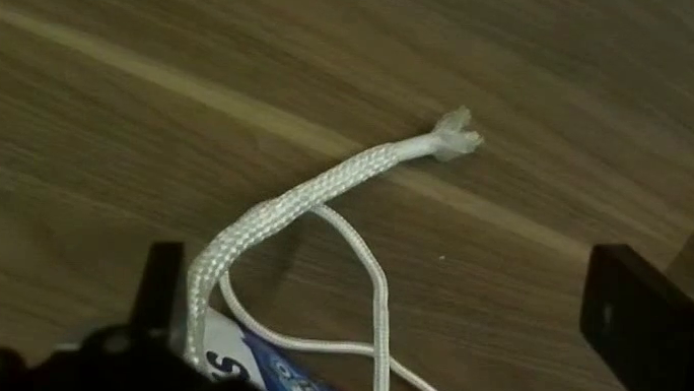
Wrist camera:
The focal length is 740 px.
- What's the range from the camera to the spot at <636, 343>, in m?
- ~0.15 m
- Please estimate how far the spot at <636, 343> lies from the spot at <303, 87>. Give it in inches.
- ~9 in
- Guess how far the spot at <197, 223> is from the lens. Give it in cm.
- ~37 cm
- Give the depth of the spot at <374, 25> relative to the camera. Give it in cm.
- ~36 cm
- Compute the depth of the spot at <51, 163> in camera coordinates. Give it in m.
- ~0.34 m
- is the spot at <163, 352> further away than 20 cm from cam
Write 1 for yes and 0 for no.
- 0
